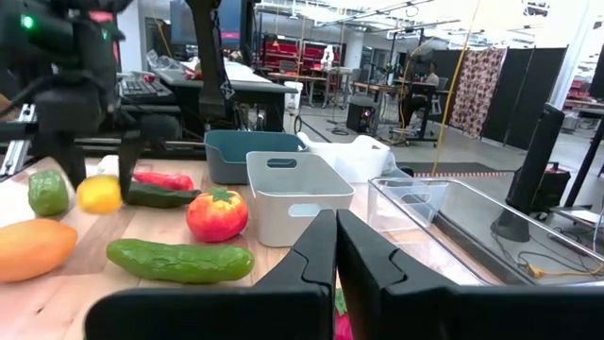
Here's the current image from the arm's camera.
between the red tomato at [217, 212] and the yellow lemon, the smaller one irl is the yellow lemon.
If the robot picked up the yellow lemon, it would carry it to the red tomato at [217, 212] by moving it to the right in the frame.
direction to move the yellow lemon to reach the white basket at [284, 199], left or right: right
